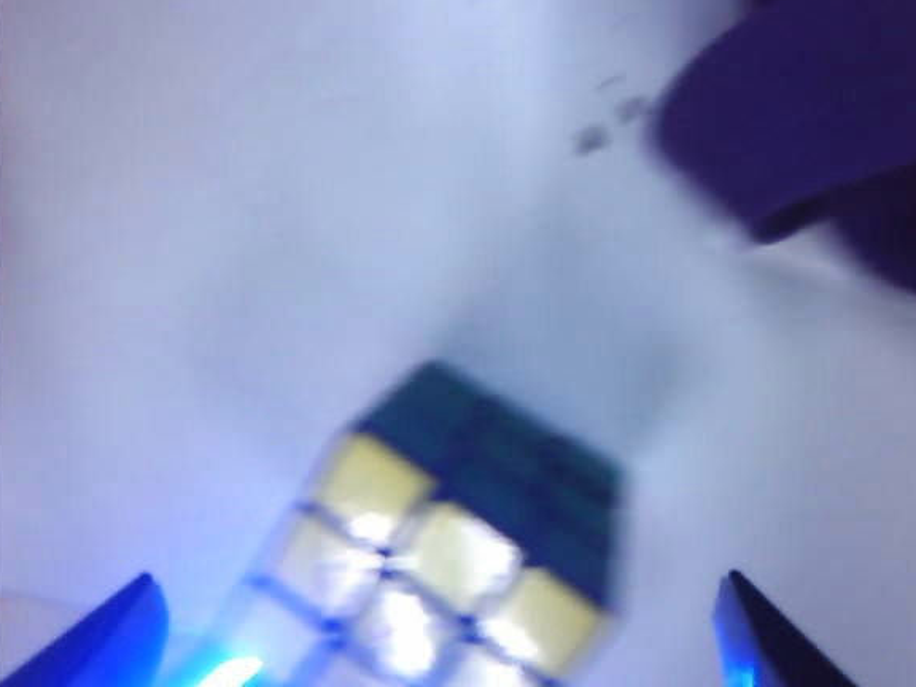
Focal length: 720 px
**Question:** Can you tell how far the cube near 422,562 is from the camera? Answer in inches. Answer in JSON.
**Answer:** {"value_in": 5.3}

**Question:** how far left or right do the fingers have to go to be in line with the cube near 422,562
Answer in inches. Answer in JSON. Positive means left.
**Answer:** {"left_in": 0.3}

